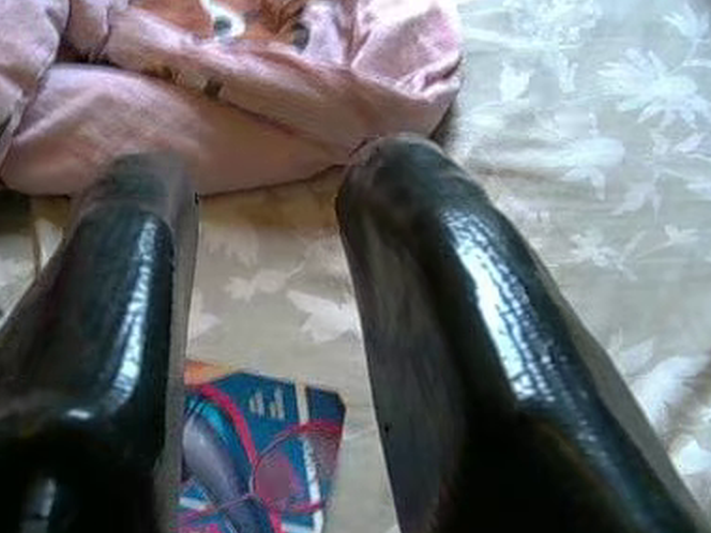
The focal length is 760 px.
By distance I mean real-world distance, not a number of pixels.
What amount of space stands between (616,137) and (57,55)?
16.01 inches

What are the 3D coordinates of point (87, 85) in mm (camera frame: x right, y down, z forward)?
(-171, -115, 462)

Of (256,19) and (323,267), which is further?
(256,19)

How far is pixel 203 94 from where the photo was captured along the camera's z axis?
1.563ft

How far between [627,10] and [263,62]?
1.248ft

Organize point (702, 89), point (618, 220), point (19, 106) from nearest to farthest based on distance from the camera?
point (19, 106), point (618, 220), point (702, 89)

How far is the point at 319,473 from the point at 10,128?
0.270 metres

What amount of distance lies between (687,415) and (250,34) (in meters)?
0.394

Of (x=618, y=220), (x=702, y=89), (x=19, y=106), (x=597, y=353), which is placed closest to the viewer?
(x=597, y=353)

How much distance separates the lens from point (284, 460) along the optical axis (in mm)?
377

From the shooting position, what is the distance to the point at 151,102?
0.469 meters

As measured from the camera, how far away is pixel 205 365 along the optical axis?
399 millimetres

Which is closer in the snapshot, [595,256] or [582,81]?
[595,256]

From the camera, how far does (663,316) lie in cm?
48.3

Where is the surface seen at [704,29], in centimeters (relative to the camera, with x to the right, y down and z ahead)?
(29.5, -20.3, 69.0)

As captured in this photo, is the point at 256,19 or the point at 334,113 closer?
the point at 334,113

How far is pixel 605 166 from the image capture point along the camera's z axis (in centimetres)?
56.5

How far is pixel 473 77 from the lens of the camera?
0.607 metres

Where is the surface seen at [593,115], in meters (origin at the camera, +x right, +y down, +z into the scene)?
(0.178, -0.114, 0.600)

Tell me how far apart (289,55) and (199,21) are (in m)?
0.127

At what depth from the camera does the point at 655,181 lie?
0.562 meters

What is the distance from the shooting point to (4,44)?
0.440 m

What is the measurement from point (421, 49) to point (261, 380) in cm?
27.8
